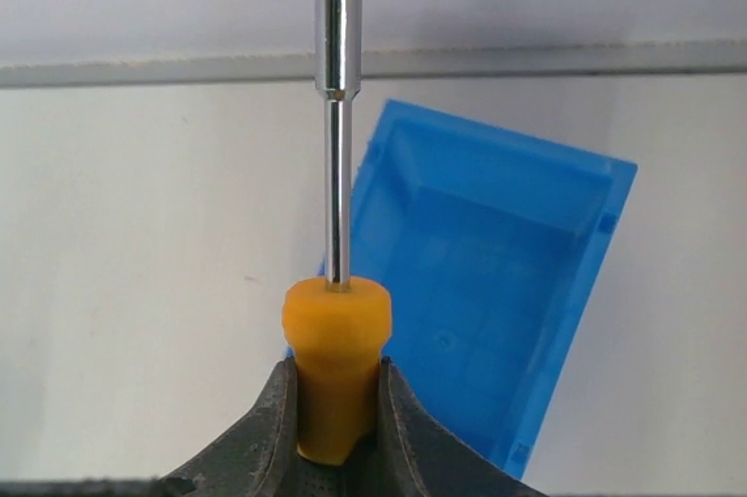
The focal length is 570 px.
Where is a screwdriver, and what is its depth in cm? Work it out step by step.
Location: (336, 319)
Opposite edges: (283, 313), (390, 313)
Apparent size = 390 − 283 = 107 px
True size ≈ 2.4 cm
Depth = focal length × true size ÷ apparent size = 570 × 2.4 ÷ 107 = 12.8 cm
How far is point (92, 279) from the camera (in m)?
0.515
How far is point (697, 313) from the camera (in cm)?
39.1
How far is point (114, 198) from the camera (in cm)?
52.1
